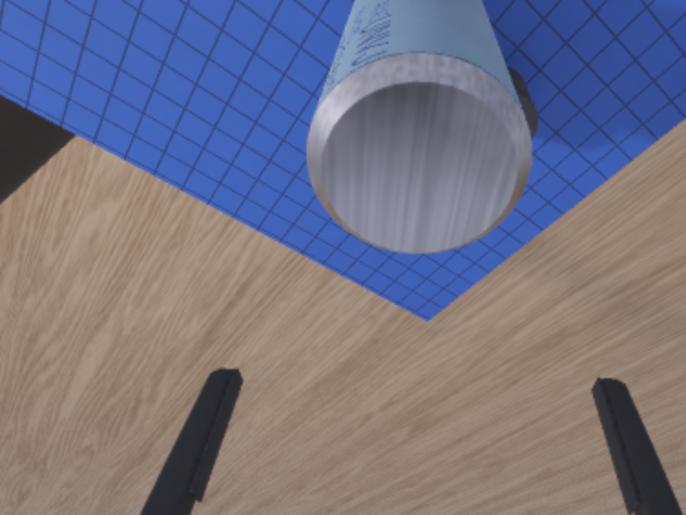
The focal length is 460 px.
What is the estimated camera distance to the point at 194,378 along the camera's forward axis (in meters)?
1.827

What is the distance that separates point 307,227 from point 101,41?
0.433 feet

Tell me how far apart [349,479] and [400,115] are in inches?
99.96

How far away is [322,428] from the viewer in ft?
6.579

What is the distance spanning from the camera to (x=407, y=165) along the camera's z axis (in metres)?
0.104

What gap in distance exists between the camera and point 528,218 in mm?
267

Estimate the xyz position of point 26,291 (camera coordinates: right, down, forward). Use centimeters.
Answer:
(-94.0, 10.8, 157.5)

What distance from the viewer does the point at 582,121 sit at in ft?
0.733

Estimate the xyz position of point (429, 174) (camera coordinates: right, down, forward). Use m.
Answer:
(0.020, -0.019, 0.105)

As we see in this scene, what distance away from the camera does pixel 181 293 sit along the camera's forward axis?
4.927ft

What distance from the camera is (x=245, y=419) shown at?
200.6 centimetres

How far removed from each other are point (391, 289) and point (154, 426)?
209.8 centimetres

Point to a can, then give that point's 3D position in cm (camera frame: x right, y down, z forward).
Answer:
[418,112], at (1.6, -3.0, 9.5)

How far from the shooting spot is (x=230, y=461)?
2.301 m
